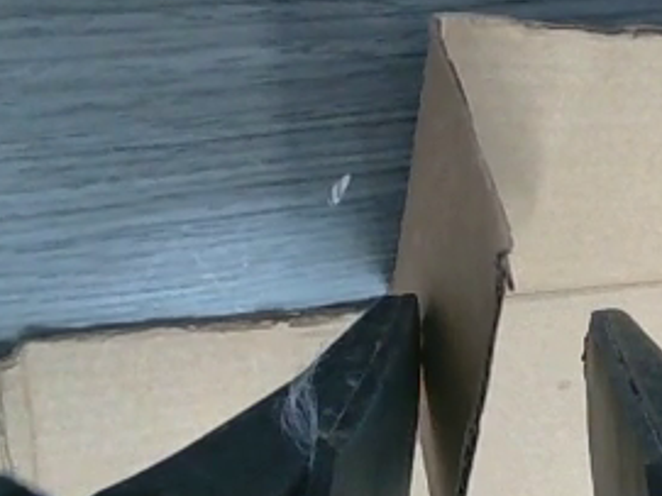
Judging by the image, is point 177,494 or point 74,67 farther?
point 74,67

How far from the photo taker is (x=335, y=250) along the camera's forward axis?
17.6cm

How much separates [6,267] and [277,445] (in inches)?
3.49

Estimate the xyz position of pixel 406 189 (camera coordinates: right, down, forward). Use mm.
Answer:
(14, -11, 174)

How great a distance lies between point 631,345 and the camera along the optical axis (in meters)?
0.12

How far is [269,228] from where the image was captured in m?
0.17

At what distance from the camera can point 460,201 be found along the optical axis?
0.14m

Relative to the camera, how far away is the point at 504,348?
0.633 feet

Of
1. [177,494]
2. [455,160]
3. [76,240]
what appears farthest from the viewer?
[76,240]

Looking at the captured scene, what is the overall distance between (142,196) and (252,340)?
0.04m

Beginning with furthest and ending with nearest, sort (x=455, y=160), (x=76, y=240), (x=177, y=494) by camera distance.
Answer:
(x=76, y=240)
(x=455, y=160)
(x=177, y=494)

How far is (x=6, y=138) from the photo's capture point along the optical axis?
156mm

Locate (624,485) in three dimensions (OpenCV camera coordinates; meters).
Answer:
(0.029, 0.024, 0.093)

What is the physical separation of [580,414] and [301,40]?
10.3cm

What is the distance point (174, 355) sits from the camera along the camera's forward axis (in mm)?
179

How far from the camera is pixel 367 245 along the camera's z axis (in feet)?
0.58

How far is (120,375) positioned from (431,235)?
6.2cm

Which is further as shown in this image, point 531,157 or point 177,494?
point 531,157

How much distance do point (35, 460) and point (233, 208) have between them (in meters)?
0.06

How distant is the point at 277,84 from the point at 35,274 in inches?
1.97

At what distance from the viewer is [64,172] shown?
16.0 centimetres

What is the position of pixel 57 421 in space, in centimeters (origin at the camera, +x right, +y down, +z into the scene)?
(-4.7, 3.0, 18.0)

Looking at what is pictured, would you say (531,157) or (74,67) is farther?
(531,157)
